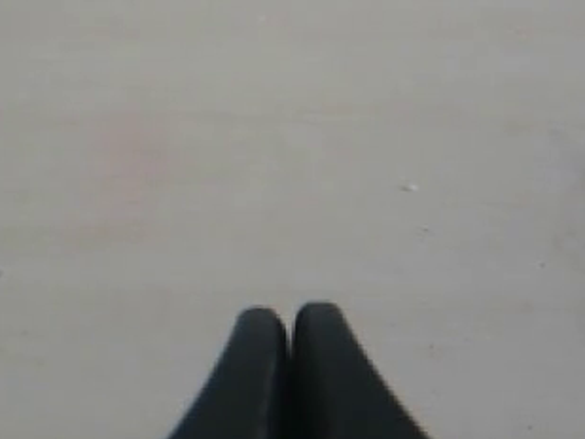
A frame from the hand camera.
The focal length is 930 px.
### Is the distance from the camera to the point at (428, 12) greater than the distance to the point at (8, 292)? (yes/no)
Yes

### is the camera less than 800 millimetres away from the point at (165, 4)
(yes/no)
Yes

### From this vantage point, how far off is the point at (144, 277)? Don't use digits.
Three hundred eighty-eight millimetres

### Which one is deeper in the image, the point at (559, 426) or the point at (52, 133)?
The point at (52, 133)

